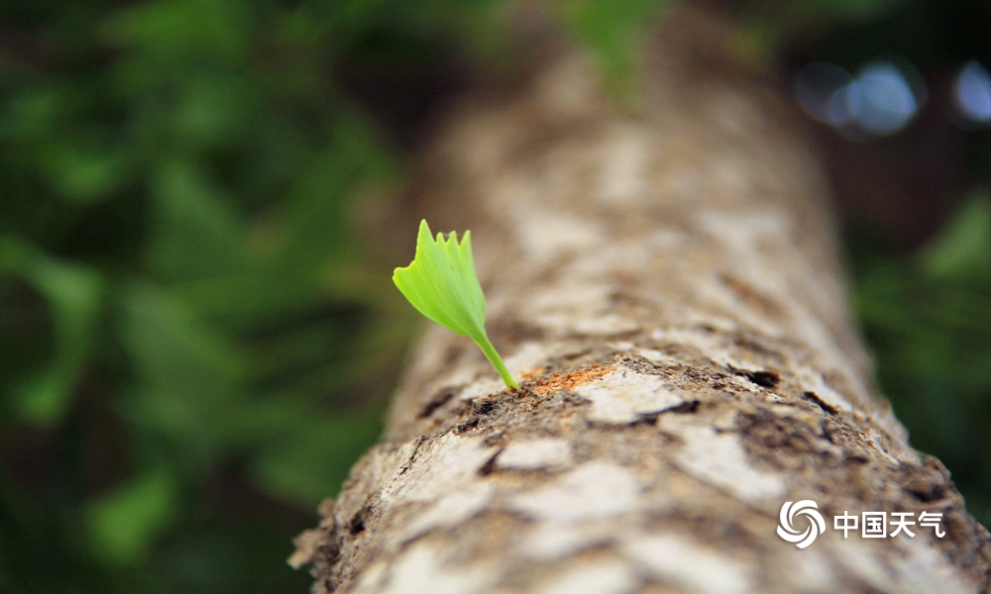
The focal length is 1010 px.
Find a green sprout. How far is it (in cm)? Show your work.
Pixel: (450, 289)
Edges: (416, 236), (511, 388)
Span in the image = √((511 − 416)² + (388 − 236)²) = 179 px
True span ≈ 3.4 cm
Distance = focal length × true span / span in the image = 1010 × 3.4 / 179 = 19.2 cm
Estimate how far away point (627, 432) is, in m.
0.183
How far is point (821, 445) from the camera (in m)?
0.183
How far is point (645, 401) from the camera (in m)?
0.191
